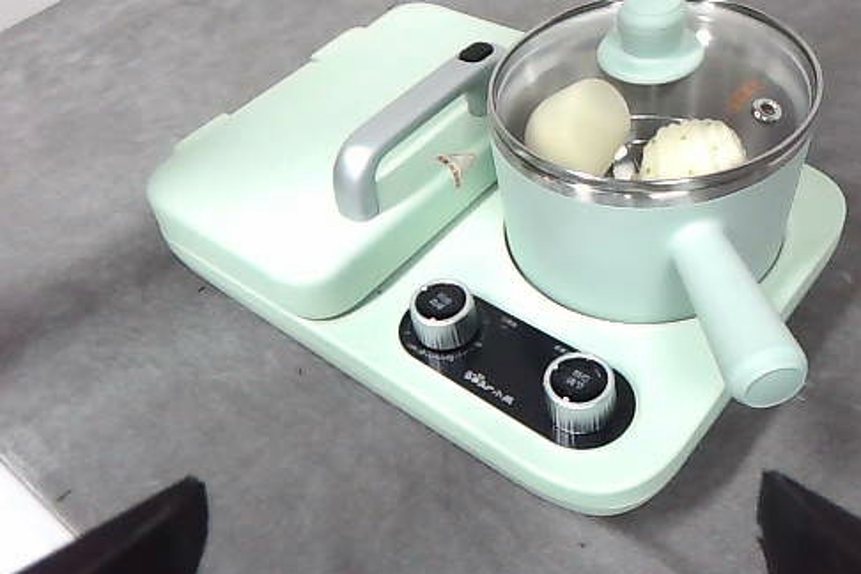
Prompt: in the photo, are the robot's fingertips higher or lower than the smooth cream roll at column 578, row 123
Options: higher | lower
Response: lower

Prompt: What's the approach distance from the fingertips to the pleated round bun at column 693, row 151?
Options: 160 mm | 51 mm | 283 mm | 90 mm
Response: 283 mm

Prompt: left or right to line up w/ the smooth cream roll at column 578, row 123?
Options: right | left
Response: right

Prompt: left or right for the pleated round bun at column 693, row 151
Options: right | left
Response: right

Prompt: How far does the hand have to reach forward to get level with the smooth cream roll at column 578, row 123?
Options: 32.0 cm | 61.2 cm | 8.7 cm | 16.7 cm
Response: 32.0 cm

